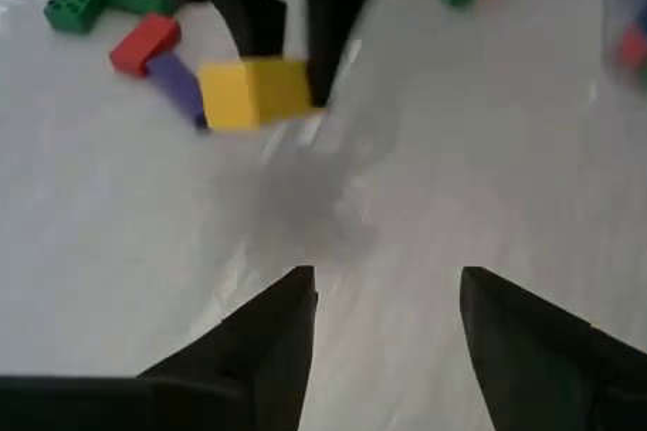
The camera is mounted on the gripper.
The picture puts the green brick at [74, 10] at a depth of 38.6 cm.
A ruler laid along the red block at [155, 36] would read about 6.4 cm.
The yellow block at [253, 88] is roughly 2.8 cm across.
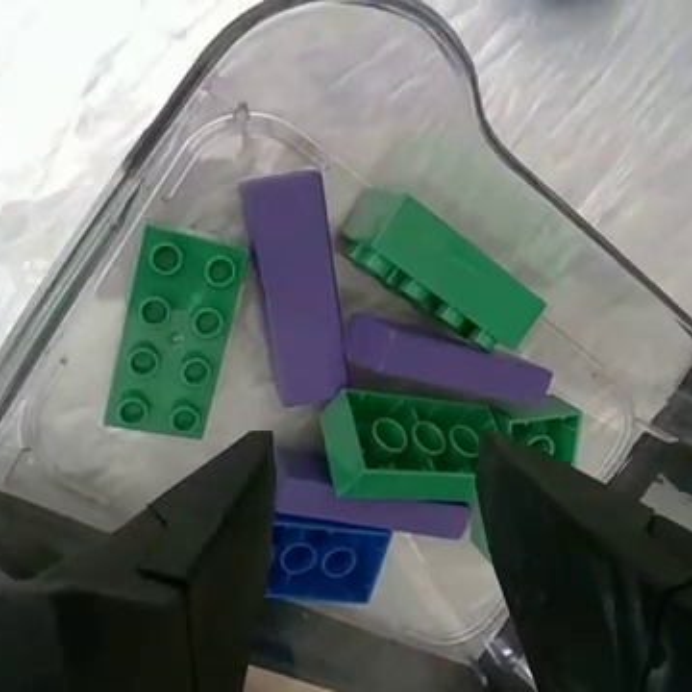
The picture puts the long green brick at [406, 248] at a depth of 18.6 cm.
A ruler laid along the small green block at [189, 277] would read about 6.2 cm.
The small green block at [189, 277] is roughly 3.1 cm across.
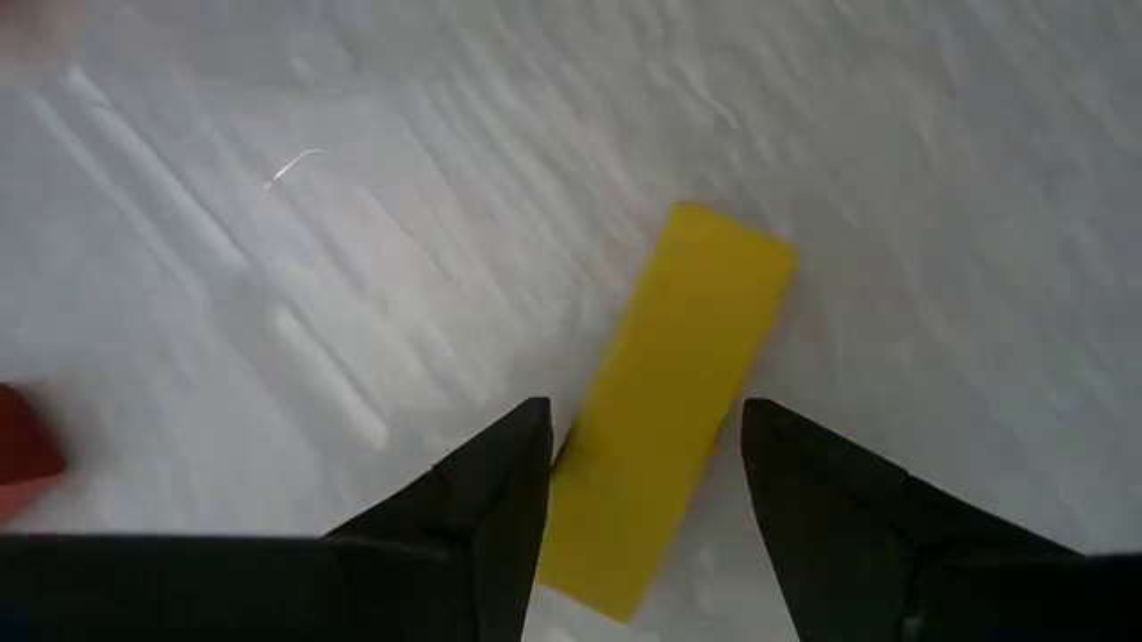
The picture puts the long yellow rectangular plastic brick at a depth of 10.7 cm.
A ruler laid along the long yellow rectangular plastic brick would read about 7.5 cm.
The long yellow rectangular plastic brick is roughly 2.4 cm across.
